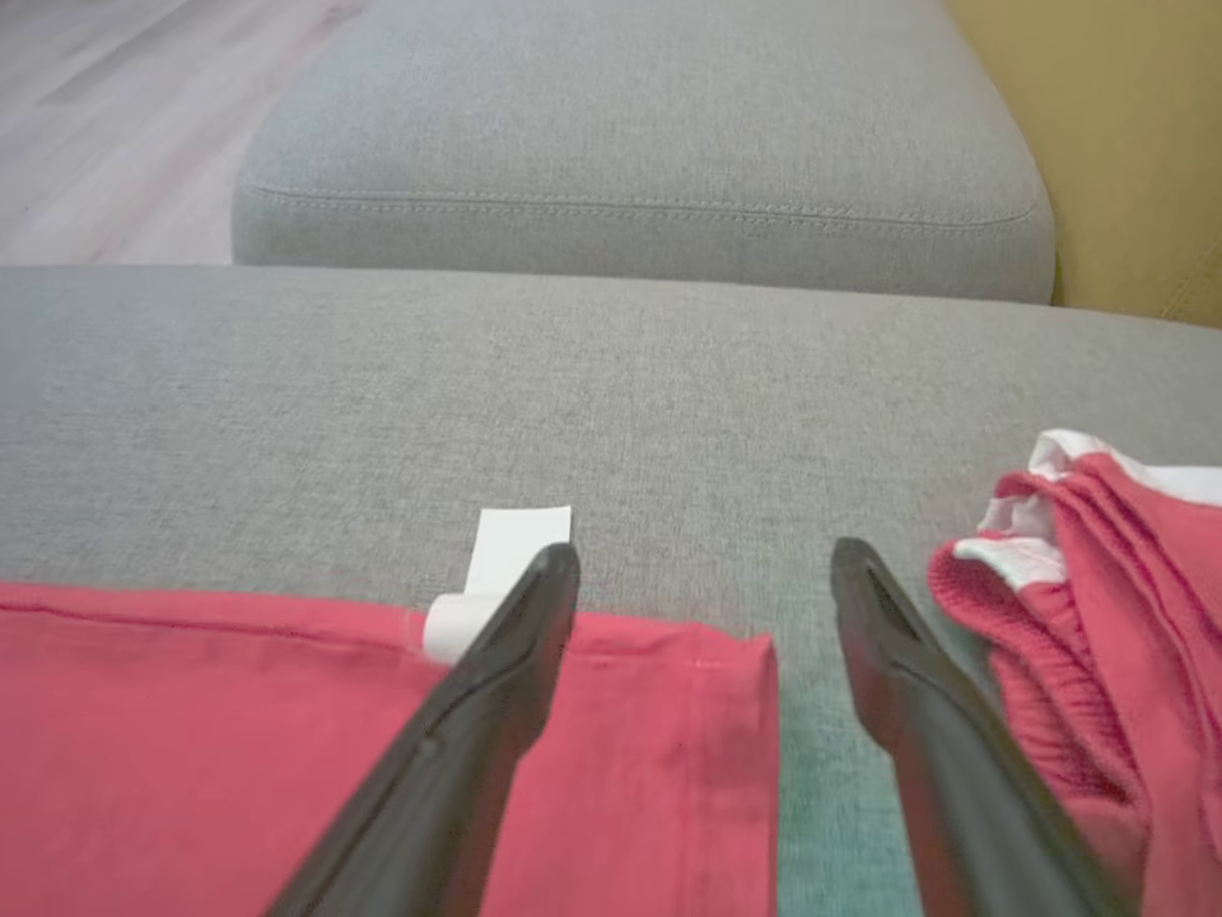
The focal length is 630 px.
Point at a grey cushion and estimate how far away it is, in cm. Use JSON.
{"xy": [747, 142], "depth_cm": 37.4}
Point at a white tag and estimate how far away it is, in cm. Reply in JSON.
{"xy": [516, 530], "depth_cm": 17.1}
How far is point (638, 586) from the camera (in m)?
0.163
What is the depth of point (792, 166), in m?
0.369
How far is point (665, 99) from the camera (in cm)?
38.8
